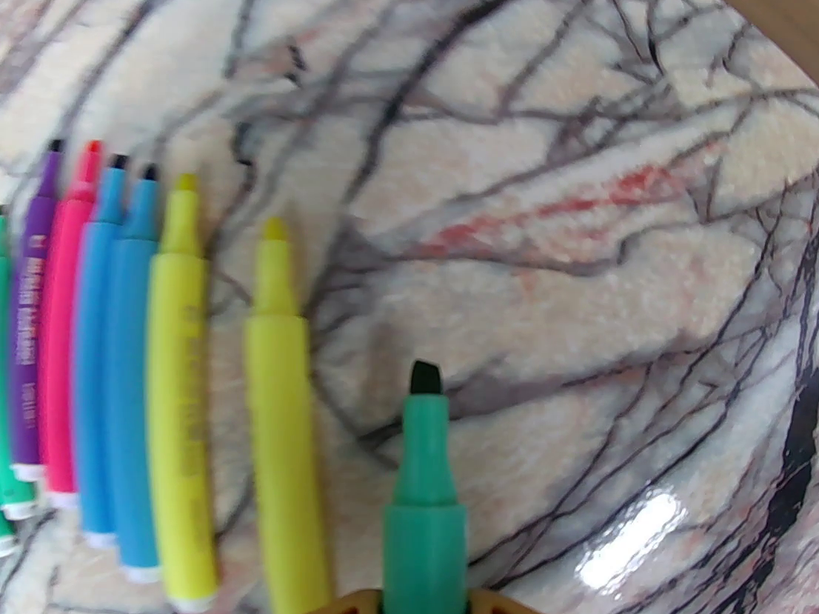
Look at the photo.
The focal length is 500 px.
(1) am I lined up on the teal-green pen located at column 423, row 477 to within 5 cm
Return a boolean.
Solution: true
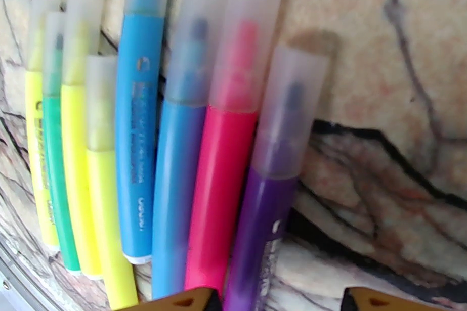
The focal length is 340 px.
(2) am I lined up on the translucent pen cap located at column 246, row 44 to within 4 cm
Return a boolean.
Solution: false
